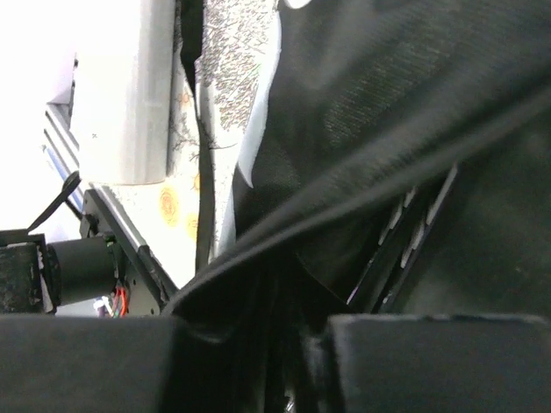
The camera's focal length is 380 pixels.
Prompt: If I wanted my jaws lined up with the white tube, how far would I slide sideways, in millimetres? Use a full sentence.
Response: I need to move sideways to line up with the white tube, and the move is 112mm left.

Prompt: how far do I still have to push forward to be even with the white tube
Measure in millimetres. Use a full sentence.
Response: The approach depth from the fingertips to the white tube is about 186mm.

